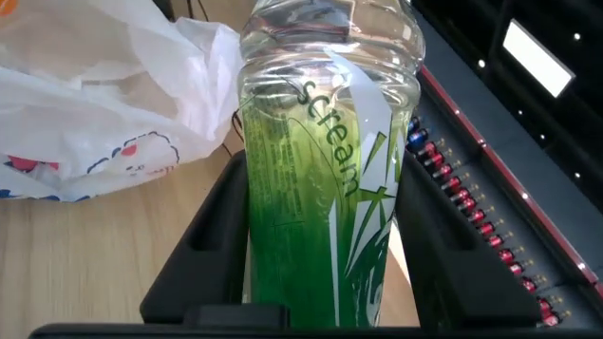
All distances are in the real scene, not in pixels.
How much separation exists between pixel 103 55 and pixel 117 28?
0.098 feet

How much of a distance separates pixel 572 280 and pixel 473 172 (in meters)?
0.728

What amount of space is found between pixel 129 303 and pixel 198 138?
0.123 meters

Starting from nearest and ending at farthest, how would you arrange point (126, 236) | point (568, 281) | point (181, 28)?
point (126, 236)
point (181, 28)
point (568, 281)

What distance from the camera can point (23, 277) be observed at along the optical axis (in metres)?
0.163

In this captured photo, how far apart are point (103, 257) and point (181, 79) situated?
0.196 meters

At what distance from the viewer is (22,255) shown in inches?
6.62

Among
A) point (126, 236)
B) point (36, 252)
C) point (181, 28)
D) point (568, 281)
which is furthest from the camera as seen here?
point (568, 281)

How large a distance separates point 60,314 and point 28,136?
99 mm

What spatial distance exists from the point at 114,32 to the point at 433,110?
2.087 m

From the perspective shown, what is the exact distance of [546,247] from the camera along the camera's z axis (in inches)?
67.00

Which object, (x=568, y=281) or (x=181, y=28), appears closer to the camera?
(x=181, y=28)

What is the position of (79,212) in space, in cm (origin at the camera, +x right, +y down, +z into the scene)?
(-15.3, 2.9, 21.4)

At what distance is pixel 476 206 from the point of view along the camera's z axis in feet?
5.956

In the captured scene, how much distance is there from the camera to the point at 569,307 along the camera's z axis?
1587 mm

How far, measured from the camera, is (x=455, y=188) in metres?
1.758

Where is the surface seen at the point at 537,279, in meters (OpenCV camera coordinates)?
(1.252, 0.585, 1.650)

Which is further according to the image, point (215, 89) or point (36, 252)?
point (215, 89)

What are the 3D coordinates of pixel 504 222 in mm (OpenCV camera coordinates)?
(1161, 304, 1771)

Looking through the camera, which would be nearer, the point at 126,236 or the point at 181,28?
the point at 126,236

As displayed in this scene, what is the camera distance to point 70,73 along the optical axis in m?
0.258

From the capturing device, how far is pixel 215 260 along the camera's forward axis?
3.02 inches

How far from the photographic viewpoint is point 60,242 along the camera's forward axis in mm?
189
